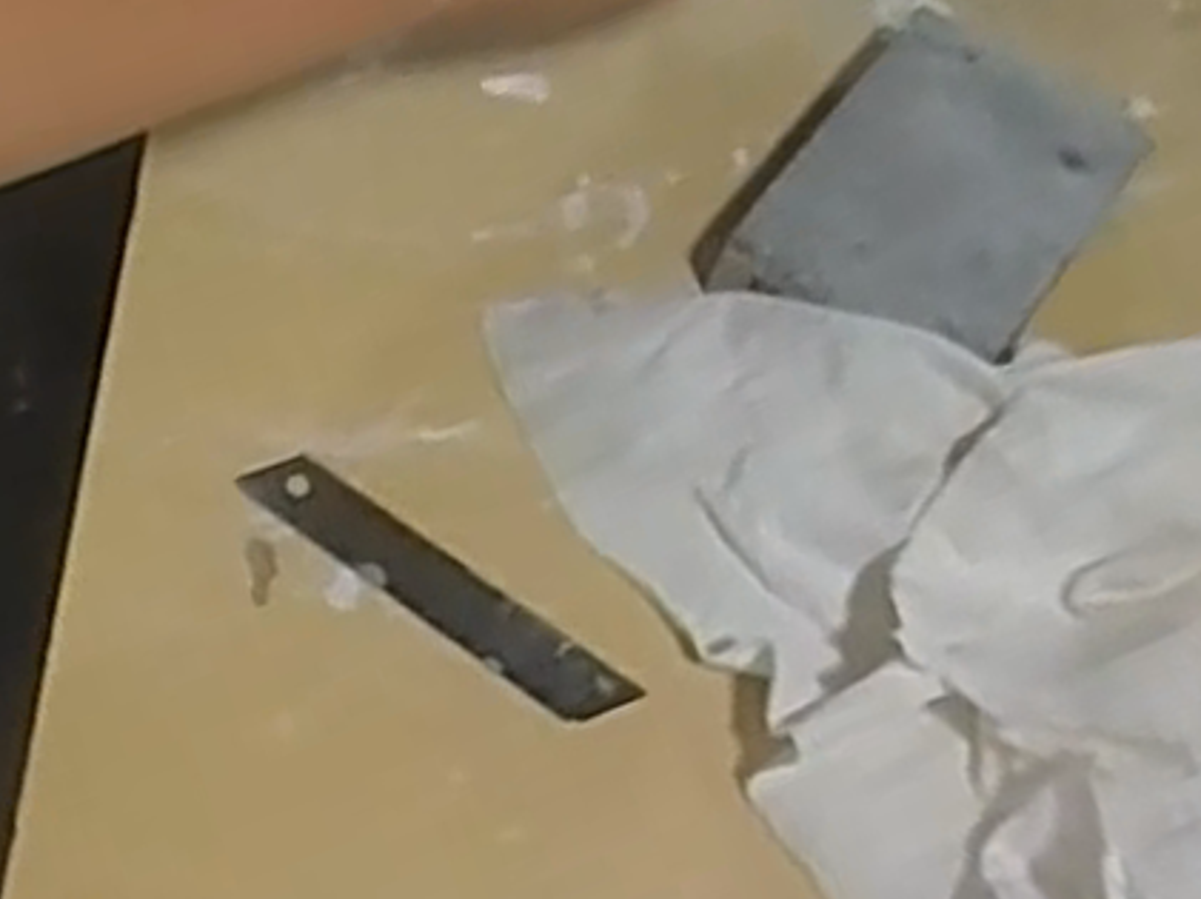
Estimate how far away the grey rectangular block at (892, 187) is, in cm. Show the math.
Edges: (939, 15), (752, 293)
True size ≈ 8.4 cm
Size in pixels = sqrt((939 - 752)^2 + (293 - 15)^2) = 335 px
Focal length ≈ 1910 px
Depth = focal length * true size / size in pixels = 1910 * 8.4 / 335 = 47.9 cm
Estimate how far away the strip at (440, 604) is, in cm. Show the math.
Edges: (262, 466), (611, 710)
True size ≈ 9.7 cm
Size in pixels = sqrt((611 - 262)^2 + (710 - 466)^2) = 426 px
Depth = focal length * true size / size in pixels = 1910 * 9.7 / 426 = 43.5 cm
